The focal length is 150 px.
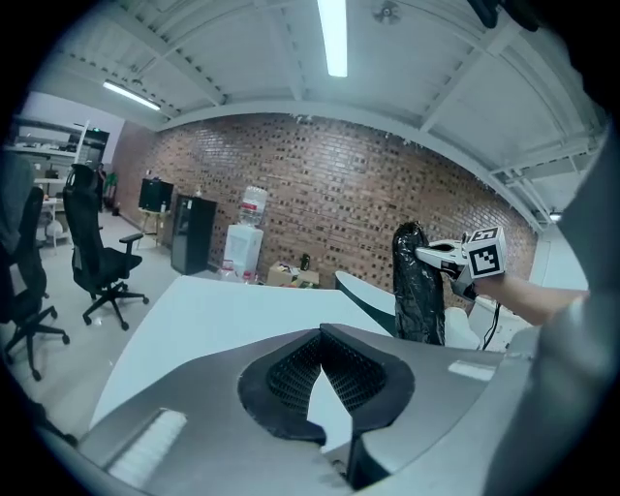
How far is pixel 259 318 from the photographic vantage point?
1.439 feet

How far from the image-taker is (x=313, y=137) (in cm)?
149.5

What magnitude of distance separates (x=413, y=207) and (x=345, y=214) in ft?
2.63

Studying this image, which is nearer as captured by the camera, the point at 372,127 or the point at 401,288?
the point at 401,288

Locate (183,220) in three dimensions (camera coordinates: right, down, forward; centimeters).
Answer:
(-162.4, -38.0, 145.6)

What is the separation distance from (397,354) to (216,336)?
0.43 m

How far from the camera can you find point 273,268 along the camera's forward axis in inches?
56.53

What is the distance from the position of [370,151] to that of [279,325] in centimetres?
187.0

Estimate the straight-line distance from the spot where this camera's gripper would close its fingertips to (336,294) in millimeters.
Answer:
689

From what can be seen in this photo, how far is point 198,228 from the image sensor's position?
159.4cm

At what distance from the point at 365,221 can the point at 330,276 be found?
75.3cm

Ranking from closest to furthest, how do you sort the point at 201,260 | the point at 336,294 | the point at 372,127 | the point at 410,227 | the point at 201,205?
the point at 410,227 → the point at 336,294 → the point at 372,127 → the point at 201,205 → the point at 201,260

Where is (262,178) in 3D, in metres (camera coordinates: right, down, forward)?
(-0.642, -0.895, 1.655)

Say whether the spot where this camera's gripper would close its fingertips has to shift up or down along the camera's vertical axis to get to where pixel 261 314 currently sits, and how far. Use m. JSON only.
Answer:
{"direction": "down", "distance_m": 0.163}

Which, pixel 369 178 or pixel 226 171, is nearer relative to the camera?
pixel 369 178

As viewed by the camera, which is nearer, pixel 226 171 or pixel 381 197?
pixel 381 197

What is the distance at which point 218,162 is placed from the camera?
1.70 m

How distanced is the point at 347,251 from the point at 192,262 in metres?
2.00

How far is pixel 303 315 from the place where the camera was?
52.0 cm

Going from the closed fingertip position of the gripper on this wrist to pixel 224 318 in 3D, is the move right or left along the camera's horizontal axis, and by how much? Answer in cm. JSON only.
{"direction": "left", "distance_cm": 28.0}

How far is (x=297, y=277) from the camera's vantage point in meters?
1.42

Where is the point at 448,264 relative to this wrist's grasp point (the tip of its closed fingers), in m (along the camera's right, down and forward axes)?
(0.273, -0.024, 0.133)

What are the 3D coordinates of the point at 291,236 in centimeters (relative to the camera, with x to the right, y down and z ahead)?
(-26.8, -16.4, 171.1)

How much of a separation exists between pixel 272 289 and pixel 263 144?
73.46 inches

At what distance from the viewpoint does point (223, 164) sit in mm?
1696

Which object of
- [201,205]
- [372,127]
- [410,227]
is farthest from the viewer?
[201,205]

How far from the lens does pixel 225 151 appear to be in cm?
166.4
